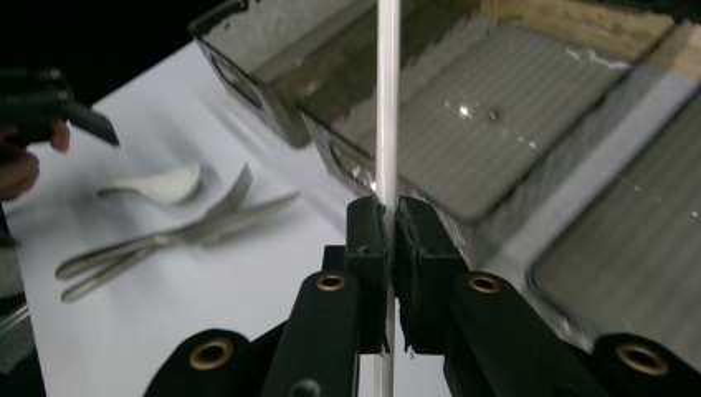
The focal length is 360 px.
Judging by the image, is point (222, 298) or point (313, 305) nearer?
point (313, 305)

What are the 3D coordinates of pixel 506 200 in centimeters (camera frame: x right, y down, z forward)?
(7.5, 0.1, 17.3)

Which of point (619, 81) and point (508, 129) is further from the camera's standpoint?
point (508, 129)

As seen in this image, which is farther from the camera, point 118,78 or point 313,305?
point 118,78

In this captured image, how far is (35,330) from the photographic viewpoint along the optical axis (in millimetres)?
290

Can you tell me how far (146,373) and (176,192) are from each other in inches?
5.92

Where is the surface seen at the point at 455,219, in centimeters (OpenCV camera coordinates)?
(5.0, 1.0, 17.2)

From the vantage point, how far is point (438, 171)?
0.279 meters

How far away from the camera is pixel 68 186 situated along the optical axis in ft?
1.250

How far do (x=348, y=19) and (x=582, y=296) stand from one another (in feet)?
1.246

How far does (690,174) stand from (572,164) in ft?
0.227

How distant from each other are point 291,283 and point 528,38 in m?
0.309

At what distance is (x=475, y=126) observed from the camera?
0.295 metres

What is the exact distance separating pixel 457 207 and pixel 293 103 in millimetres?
152

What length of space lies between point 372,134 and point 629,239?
7.75 inches

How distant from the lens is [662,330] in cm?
18.9

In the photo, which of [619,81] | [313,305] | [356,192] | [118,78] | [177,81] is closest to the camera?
[313,305]

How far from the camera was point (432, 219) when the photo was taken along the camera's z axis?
0.292 feet

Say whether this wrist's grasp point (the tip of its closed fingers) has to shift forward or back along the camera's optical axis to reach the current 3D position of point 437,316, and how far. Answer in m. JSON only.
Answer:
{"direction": "back", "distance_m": 0.037}

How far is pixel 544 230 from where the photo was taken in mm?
233

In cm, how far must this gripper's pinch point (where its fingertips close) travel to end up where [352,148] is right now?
10.6

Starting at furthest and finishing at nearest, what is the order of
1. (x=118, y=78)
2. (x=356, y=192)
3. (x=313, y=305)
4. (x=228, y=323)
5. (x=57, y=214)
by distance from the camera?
(x=118, y=78) → (x=57, y=214) → (x=356, y=192) → (x=228, y=323) → (x=313, y=305)

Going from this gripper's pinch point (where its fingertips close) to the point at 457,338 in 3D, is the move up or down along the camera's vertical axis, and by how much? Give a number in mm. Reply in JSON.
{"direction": "down", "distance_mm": 21}

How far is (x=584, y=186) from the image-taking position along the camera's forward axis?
243mm

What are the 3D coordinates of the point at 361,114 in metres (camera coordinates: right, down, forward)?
(0.010, -0.077, 0.332)

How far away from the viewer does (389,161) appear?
0.096m

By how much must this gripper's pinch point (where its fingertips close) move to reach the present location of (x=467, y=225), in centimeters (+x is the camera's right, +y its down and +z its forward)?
(4.6, 0.6, 5.7)
